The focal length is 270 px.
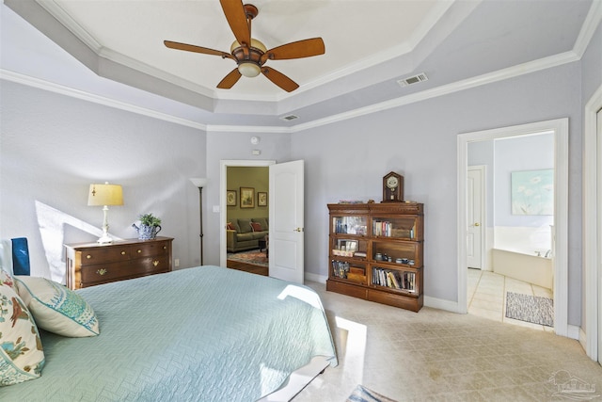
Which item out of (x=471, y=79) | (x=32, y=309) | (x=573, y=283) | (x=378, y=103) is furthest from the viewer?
(x=378, y=103)

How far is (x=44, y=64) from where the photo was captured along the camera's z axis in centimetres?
271

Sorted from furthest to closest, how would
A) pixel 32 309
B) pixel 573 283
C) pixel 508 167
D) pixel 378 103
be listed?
pixel 508 167
pixel 378 103
pixel 573 283
pixel 32 309

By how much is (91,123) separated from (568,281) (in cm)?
558

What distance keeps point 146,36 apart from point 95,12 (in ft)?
1.39

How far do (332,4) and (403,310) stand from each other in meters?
3.31

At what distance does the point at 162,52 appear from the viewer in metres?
3.02

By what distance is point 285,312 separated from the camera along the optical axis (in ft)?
5.91

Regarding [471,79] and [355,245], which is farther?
[355,245]

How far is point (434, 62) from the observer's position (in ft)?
9.05

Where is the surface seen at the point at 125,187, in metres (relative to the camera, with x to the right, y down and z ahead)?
(-2.44, -0.18, 3.78)

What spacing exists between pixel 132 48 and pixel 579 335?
529 centimetres

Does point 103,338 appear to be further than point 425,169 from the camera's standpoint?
No

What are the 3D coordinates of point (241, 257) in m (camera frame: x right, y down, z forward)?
(-1.47, 1.39, 6.69)

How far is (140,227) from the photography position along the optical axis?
3.65 metres

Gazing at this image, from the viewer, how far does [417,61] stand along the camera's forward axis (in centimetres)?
282

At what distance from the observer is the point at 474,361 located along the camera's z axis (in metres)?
2.25

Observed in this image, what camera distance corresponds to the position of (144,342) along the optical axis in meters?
1.28

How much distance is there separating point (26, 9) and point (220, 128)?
9.18 feet

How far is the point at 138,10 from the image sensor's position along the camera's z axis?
2.37 m

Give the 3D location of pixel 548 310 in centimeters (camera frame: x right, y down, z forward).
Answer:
(299, 132, 328)

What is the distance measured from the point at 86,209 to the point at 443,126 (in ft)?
15.0

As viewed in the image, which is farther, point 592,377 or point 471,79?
point 471,79
